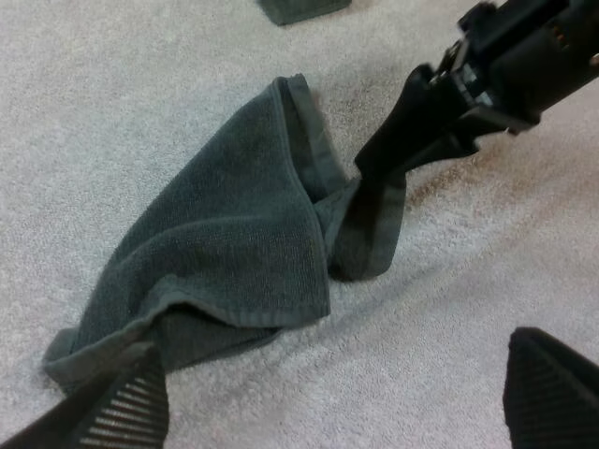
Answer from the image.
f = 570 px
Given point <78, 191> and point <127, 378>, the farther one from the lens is point <78, 191>.
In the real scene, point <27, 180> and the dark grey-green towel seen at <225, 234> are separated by 15 cm, point to point.
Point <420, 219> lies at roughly 45 cm from the camera.
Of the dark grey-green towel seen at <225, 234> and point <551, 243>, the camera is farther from point <551, 243>.
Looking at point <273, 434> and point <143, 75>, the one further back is point <143, 75>.
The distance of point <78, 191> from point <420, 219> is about 25 cm.
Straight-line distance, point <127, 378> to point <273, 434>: 28 cm.
